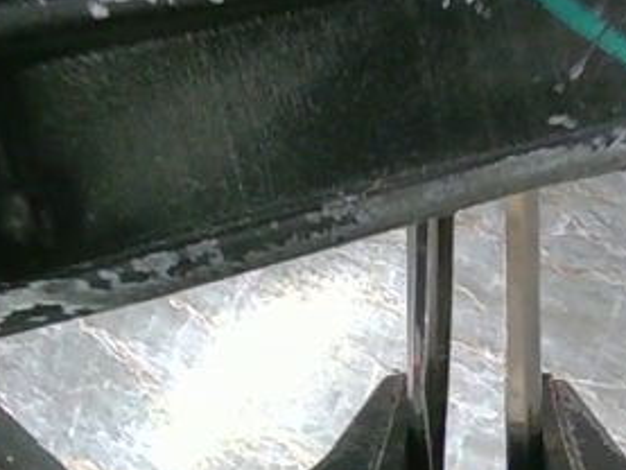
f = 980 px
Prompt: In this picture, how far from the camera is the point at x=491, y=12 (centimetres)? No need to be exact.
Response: Maybe 10 cm.

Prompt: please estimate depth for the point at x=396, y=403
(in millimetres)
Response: 130 mm from the camera.

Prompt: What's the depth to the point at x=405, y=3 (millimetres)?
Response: Around 96 mm.

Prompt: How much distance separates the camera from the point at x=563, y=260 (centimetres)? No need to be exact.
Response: Its depth is about 29 cm.

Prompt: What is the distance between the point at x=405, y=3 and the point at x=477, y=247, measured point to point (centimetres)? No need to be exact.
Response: Straight line: 21 cm.

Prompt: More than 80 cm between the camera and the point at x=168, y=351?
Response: No

